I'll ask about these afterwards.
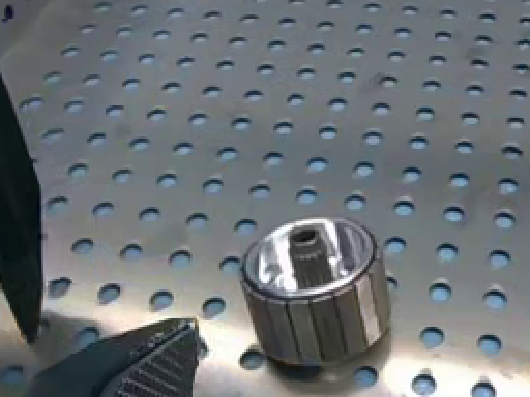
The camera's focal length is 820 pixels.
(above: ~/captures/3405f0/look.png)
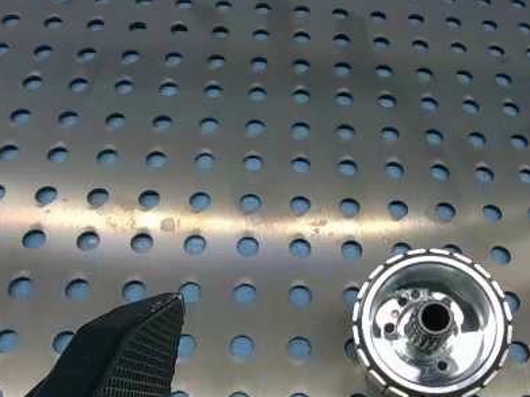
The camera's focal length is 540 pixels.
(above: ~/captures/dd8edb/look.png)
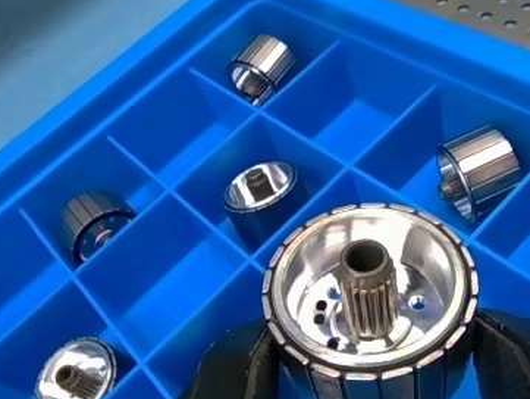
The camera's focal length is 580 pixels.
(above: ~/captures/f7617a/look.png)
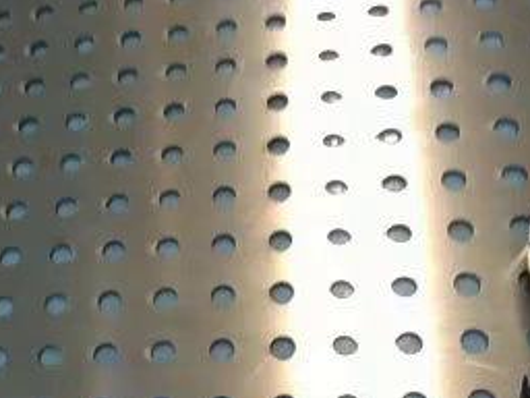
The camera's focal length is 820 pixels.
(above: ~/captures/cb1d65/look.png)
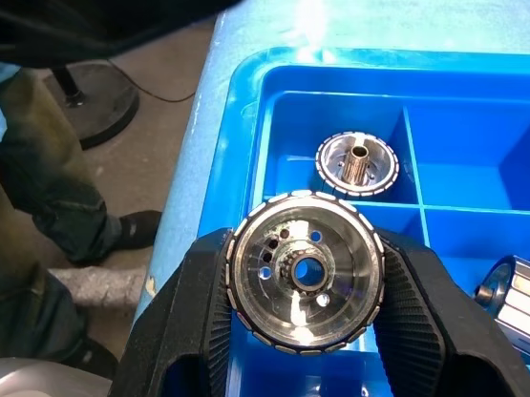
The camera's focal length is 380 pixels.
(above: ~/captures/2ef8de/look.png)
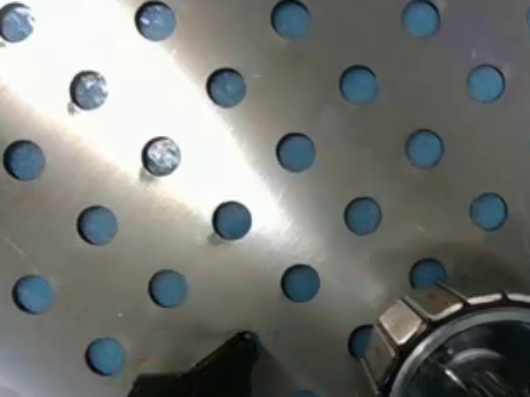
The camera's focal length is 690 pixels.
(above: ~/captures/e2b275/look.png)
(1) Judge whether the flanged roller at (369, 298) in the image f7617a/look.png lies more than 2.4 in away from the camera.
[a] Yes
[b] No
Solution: [a]
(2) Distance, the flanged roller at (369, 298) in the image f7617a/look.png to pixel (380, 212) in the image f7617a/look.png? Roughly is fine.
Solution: 1 in
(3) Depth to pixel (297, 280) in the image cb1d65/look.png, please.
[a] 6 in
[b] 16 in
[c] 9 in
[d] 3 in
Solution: [c]
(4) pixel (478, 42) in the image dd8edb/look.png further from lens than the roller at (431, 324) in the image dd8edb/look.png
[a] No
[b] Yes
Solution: [b]
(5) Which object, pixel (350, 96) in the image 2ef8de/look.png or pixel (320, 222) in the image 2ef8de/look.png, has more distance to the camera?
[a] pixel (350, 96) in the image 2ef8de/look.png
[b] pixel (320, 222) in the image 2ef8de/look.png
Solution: [a]
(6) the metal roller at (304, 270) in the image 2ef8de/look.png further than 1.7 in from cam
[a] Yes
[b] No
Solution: [a]
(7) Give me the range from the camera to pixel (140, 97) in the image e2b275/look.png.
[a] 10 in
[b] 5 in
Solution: [b]
